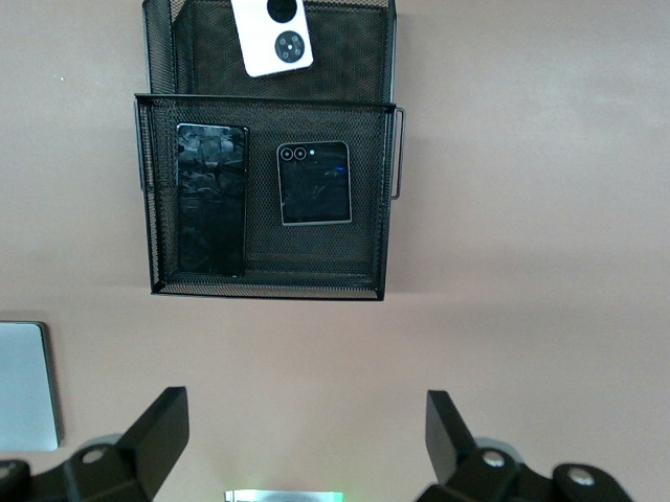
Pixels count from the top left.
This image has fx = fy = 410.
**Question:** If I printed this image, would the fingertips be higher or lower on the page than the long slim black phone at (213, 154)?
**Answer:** Lower

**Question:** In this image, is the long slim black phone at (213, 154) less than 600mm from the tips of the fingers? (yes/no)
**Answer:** Yes

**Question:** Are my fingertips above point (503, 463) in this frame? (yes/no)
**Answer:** Yes

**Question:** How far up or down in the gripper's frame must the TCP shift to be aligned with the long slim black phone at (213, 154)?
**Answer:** 130mm up

